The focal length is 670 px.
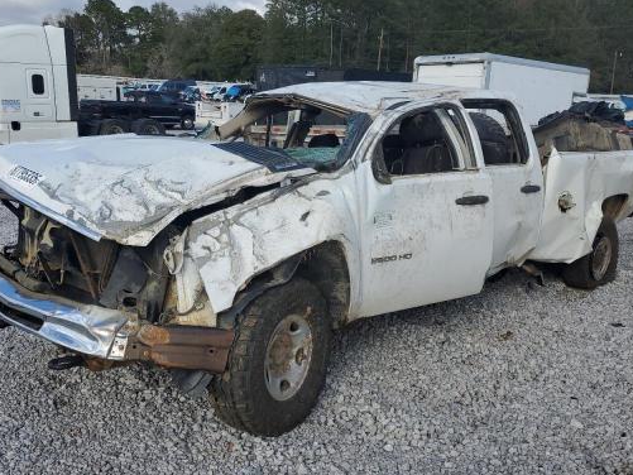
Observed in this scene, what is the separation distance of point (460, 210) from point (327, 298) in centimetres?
120

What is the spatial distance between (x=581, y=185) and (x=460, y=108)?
74.1 inches

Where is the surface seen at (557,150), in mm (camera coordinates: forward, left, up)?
(5972, -2121, 761)

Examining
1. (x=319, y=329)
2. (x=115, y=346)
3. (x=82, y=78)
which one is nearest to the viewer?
(x=115, y=346)

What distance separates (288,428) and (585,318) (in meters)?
3.37

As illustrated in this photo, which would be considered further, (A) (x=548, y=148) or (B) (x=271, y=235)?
(A) (x=548, y=148)

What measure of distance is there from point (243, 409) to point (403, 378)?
145cm

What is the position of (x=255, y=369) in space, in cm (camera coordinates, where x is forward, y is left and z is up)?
(337, 30, -66)

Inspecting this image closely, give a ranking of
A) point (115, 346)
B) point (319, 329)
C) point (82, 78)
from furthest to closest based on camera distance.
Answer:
1. point (82, 78)
2. point (319, 329)
3. point (115, 346)

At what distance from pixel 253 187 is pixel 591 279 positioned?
436cm

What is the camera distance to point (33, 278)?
387 cm

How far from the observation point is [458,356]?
16.1ft

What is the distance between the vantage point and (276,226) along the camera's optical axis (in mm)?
3423

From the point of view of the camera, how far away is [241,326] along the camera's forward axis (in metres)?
3.35

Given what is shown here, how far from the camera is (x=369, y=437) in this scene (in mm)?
3735

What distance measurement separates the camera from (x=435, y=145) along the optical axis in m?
4.81

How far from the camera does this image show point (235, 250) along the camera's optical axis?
3.29 meters

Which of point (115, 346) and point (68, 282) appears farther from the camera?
point (68, 282)

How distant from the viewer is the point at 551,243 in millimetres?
5928

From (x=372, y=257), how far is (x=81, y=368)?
6.67 ft

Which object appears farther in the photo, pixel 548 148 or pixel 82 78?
pixel 82 78

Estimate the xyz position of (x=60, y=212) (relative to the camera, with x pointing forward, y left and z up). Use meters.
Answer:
(3.25, 1.25, 0.12)

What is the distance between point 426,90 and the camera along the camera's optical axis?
16.1ft
